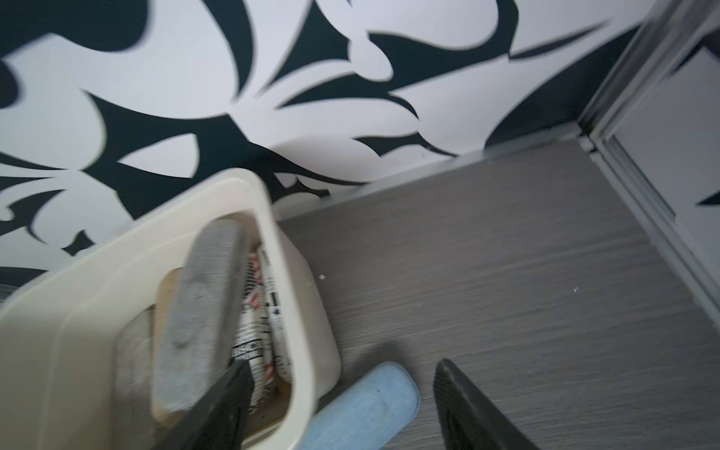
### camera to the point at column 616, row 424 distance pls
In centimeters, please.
24.0 cm.

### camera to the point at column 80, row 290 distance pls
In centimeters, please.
28.2 cm.

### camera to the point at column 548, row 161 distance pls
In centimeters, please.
37.0 cm.

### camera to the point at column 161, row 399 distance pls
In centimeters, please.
21.4 cm.

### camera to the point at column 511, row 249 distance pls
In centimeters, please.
33.1 cm.

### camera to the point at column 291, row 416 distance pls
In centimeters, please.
15.2 cm.

